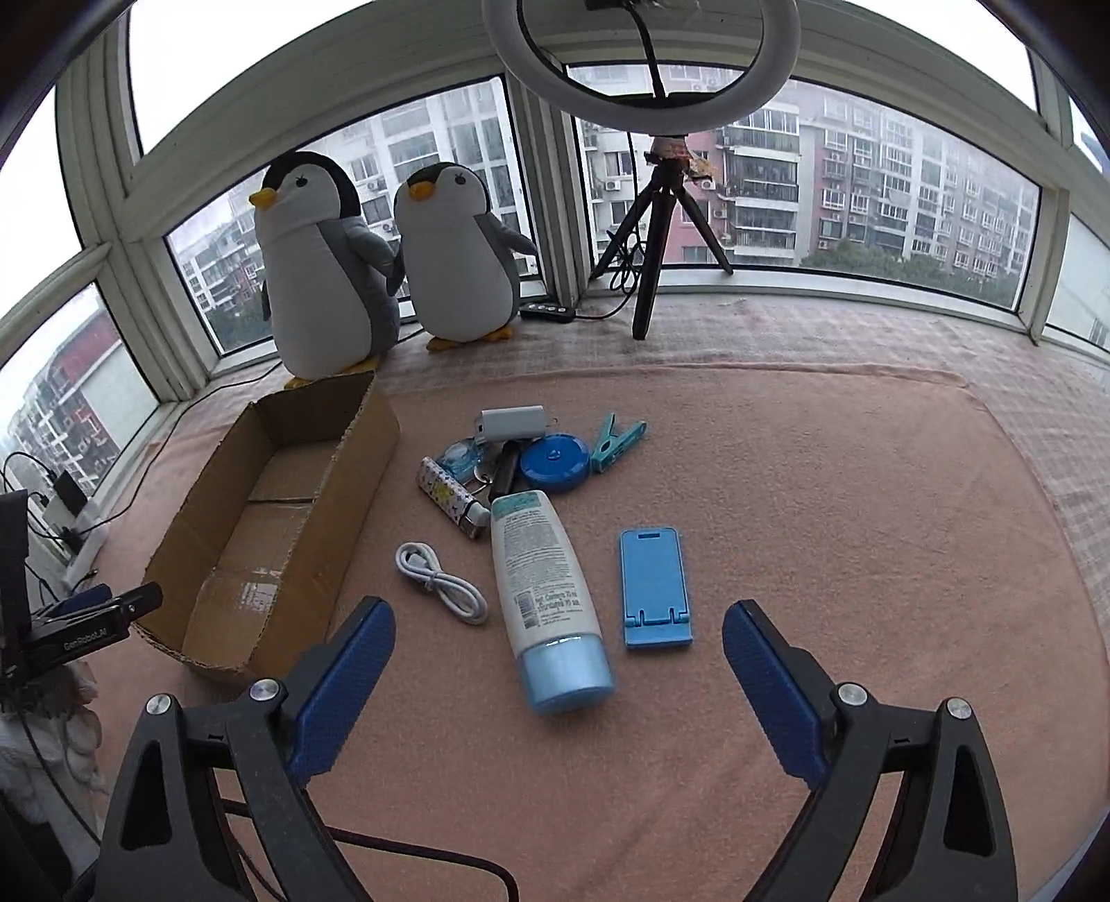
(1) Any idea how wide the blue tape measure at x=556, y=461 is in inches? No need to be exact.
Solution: 2 inches
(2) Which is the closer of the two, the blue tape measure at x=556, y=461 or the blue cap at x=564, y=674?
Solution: The blue cap
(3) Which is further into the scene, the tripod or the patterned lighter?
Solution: The tripod
